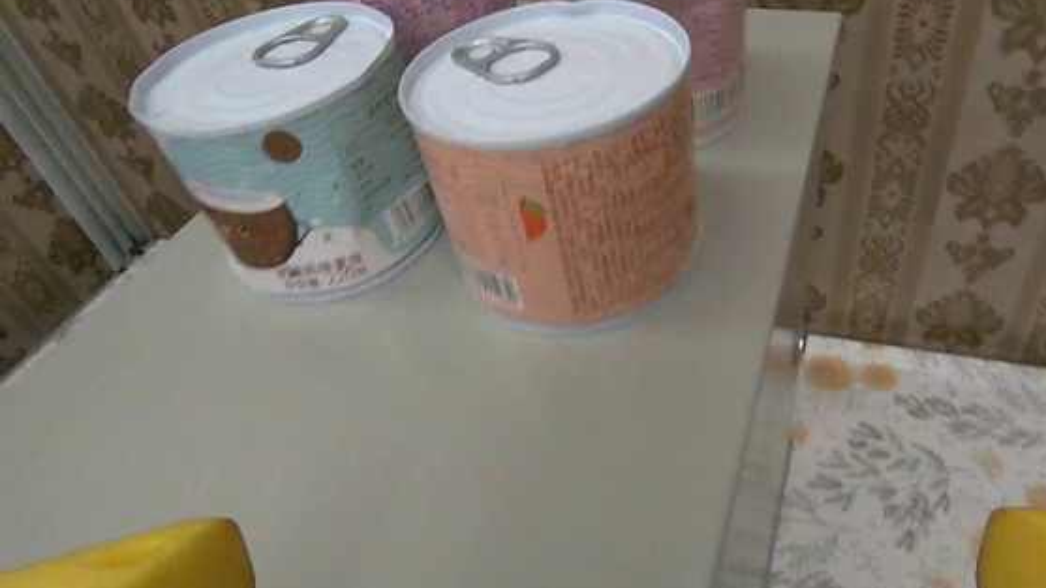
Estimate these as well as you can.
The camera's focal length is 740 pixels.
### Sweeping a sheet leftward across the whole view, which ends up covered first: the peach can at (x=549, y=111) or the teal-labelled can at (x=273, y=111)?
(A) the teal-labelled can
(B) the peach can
B

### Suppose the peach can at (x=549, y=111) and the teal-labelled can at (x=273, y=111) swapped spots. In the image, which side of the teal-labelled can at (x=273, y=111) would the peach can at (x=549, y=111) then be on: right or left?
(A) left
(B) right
A

